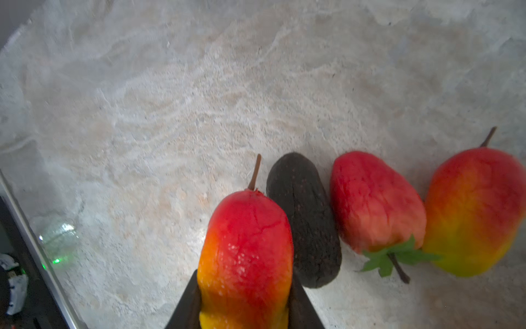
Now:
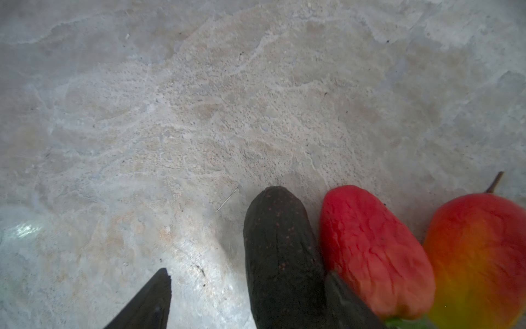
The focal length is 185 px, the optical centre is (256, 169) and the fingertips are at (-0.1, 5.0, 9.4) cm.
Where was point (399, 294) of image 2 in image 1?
[394, 225]
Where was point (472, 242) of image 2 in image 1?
[463, 187]
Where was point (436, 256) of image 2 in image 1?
[433, 203]
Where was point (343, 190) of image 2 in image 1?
[350, 155]
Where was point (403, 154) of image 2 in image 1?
[407, 122]
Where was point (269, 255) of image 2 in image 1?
[287, 200]
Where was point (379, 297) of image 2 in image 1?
[376, 228]
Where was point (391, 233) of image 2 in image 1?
[389, 181]
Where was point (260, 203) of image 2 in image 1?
[279, 164]
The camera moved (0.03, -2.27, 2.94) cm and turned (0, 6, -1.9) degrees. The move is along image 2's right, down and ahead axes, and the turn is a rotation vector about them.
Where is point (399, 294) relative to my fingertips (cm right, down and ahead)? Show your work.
Match in image 1: (394, 225)
Lens distortion: small
With the camera's turn undone = (394, 225) rotated by (0, -6, 1.9) degrees = (364, 225)
Shift in y = 225 − 294 = -69 px
Pixels from centre = 225 − 169 = 56 px
Depth = (focal length × move down − pixels from centre × move ahead) / shift = (185 × (-2.27) − 56 × 2.94) / (-69) = (-419.95 − 164.64) / (-69) = -584.59 / (-69) = 8.5 cm
Right of the camera ≈ 6.6 cm
Down from the camera ≈ 5.4 cm
Offset = (right, down, depth) − fingertips = (6.6, 5.4, 8.5) − (-0.1, 5.0, 9.4) = (6.7, 0.4, -0.9) cm
Between the fingers? no
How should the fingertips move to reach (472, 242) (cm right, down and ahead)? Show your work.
Match in image 1: (463, 187)
Lens distortion: small
With the camera's turn undone = (463, 187) rotated by (0, -6, 1.9) degrees = (423, 191)
Shift in y = 191 − 242 = -51 px
Pixels from centre = 191 − 169 = 22 px
Depth = (focal length × move down − pixels from centre × move ahead) / shift = (185 × (-2.27) − 22 × 2.94) / (-51) = (-419.95 − 64.68) / (-51) = -484.63 / (-51) = 9.5 cm
Right of the camera ≈ 11.1 cm
Down from the camera ≈ 3.5 cm
Offset = (right, down, depth) − fingertips = (11.1, 3.5, 9.5) − (-0.1, 5.0, 9.4) = (11.2, -1.5, 0.1) cm
Between the fingers? no
